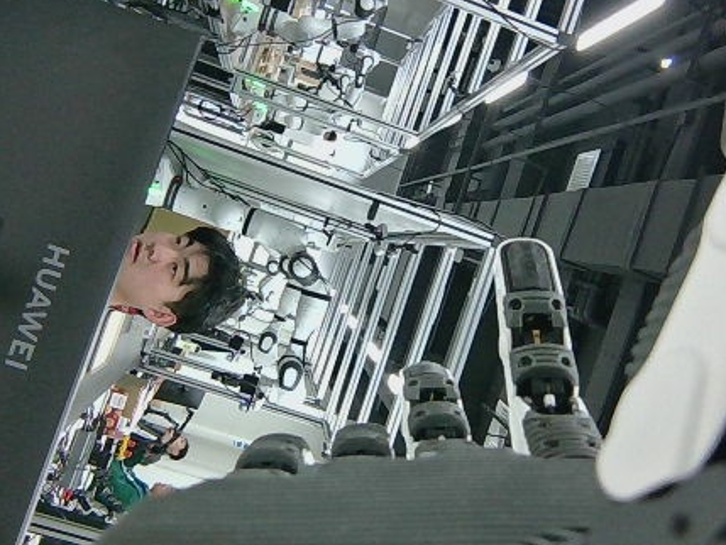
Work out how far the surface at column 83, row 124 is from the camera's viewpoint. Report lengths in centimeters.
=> 67.1 centimeters
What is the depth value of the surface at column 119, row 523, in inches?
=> 4.6 inches
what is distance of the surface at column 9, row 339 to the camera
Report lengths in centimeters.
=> 65.9 centimeters
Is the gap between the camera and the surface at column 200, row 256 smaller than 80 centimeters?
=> nope
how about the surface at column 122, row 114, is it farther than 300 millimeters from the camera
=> yep
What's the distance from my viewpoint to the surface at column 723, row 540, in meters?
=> 0.088 meters
